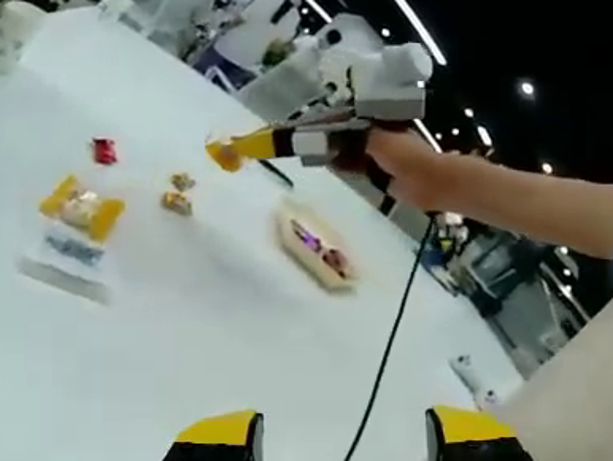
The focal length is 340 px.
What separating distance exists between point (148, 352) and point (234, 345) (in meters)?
0.093

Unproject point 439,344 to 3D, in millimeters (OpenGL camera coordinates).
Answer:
(339, -291, -785)

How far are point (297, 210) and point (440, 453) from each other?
0.600 meters

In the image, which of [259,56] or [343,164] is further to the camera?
[259,56]

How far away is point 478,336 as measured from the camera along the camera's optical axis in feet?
4.445

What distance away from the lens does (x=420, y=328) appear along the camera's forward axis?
75.8 centimetres

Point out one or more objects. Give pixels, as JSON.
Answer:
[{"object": "shallow beige oval tray", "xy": [316, 251]}]

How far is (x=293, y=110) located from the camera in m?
2.103

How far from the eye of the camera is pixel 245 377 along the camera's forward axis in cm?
27.7

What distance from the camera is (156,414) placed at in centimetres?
18.9

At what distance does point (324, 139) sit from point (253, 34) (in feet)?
7.585

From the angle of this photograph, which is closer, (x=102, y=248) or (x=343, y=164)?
(x=102, y=248)

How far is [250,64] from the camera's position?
2316 millimetres

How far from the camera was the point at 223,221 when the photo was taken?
0.455 m

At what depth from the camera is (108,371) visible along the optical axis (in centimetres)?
18.7

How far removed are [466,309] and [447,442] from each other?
5.848 feet

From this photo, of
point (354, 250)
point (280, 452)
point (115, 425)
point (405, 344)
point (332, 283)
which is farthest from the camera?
point (354, 250)

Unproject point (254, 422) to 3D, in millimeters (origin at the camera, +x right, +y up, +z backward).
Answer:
(-18, -61, -95)
